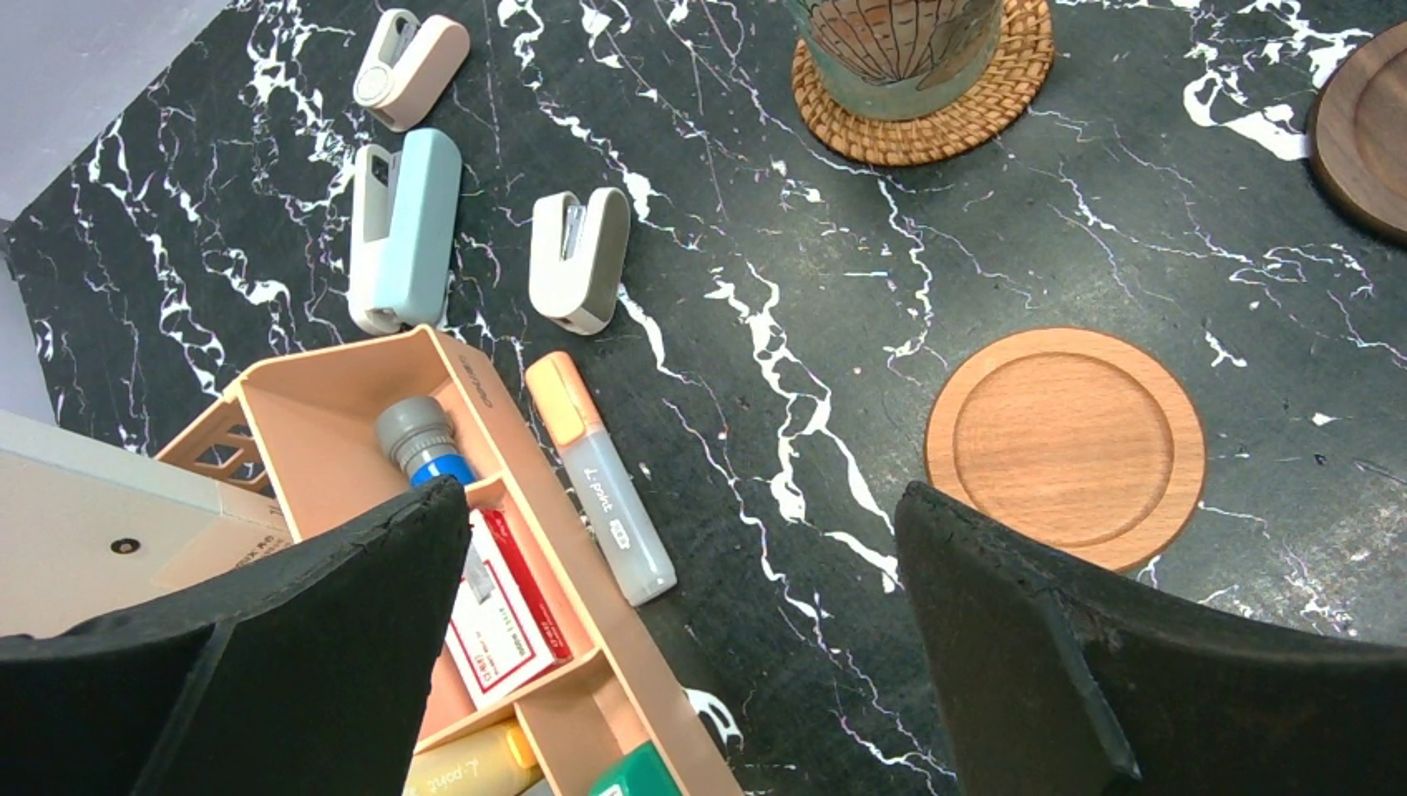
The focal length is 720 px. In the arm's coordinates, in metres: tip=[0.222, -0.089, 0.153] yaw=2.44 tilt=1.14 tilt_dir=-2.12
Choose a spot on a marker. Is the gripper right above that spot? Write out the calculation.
Marker: pixel (628, 538)
Where the gripper would land: (802, 533)
Gap right in the image ≈ -0.069 m
Gap up in the image ≈ -0.001 m
Image right, in the arm's axes = (cos(yaw), sin(yaw)) = (cos(2.44), sin(2.44)) = (-0.764, 0.645)
Image up, in the arm's axes = (-sin(yaw), cos(yaw)) = (-0.645, -0.764)
Move = gap right × image right + gap up × image up = -0.069 × (-0.764, 0.645) + (-0.001) × (-0.645, -0.764) = (0.053, -0.044) m
New position = tip + move = (0.222, -0.089) + (0.053, -0.044) = (0.275, -0.133) m
Distance to move = √(0.053² + (-0.044)²) = 0.069 m
Lined up (within 0.02 m)? 0.069 ≥ 0.02, so no
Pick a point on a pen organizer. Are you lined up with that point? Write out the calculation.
Pen organizer: pixel (281, 438)
Where the gripper would land: (802, 533)
Gap right in the image ≈ -0.187 m
Gap up in the image ≈ 0.036 m
Image right, in the arm's axes = (cos(yaw), sin(yaw)) = (cos(2.44), sin(2.44)) = (-0.764, 0.645)
Image up, in the arm's axes = (-sin(yaw), cos(yaw)) = (-0.645, -0.764)
Move = gap right × image right + gap up × image up = -0.187 × (-0.764, 0.645) + 0.036 × (-0.645, -0.764) = (0.120, -0.148) m
New position = tip + move = (0.222, -0.089) + (0.120, -0.148) = (0.342, -0.237) m
Distance to move = √(0.120² + (-0.148)²) = 0.191 m
Lined up (within 0.02 m)? 0.191 ≥ 0.02, so no
